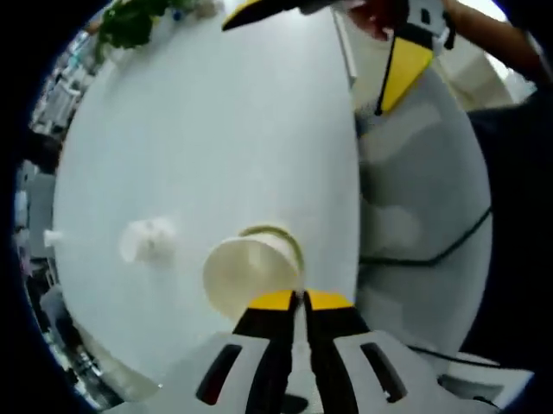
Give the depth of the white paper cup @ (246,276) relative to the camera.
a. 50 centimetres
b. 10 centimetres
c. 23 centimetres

b

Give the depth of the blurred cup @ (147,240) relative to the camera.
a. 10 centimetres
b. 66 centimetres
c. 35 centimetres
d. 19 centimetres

d

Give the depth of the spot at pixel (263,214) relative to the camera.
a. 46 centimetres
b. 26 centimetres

b

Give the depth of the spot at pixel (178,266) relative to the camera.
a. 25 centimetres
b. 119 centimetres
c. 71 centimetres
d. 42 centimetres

a

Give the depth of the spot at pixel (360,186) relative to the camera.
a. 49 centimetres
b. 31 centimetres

b

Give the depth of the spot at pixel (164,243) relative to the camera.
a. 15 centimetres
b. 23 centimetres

b

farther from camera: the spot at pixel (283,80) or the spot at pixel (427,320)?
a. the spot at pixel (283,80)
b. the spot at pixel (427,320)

a

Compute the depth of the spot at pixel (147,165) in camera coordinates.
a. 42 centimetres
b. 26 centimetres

b

